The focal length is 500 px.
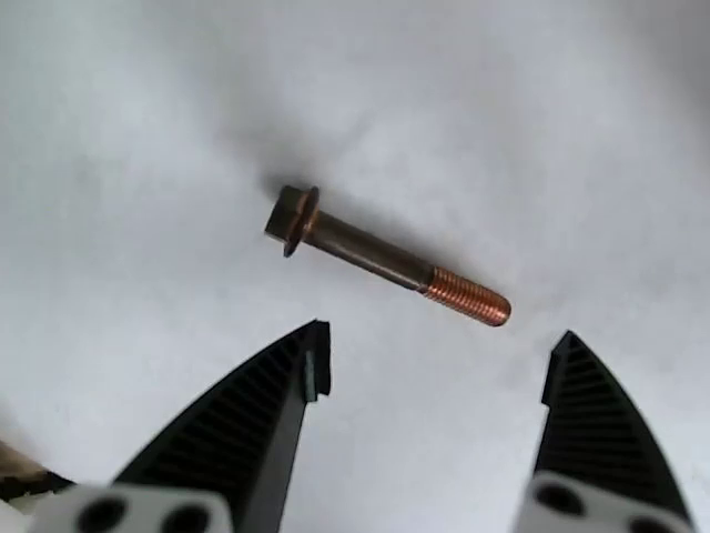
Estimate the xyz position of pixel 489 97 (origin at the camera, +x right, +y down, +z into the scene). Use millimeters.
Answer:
(34, -43, 128)

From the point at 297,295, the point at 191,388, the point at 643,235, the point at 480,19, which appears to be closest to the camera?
the point at 480,19

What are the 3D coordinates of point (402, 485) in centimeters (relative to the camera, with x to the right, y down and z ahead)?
(1.8, 8.7, 19.8)

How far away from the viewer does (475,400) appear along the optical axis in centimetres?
17.5

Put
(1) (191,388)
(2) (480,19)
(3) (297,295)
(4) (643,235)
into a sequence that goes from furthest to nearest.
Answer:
(1) (191,388) > (3) (297,295) > (4) (643,235) > (2) (480,19)

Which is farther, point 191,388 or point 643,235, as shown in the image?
point 191,388

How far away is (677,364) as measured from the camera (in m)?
0.160

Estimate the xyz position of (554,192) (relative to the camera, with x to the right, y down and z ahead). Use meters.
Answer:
(0.055, -0.020, 0.138)

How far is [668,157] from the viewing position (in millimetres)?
131

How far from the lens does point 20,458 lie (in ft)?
0.713

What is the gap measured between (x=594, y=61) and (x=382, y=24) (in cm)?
5.2

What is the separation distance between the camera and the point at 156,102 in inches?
5.44

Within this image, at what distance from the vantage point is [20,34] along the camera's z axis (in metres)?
0.133

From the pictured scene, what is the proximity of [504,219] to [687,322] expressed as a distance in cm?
6.7

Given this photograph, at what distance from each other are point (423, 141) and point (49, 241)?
12.4 cm

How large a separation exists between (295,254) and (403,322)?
1.63 inches

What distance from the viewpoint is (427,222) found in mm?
146

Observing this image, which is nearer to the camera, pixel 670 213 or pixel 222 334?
pixel 670 213

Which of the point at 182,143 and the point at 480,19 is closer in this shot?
the point at 480,19

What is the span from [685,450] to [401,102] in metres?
0.156

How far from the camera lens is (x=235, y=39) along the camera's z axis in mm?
128

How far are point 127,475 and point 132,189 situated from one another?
0.311ft

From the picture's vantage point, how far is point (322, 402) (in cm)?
18.4
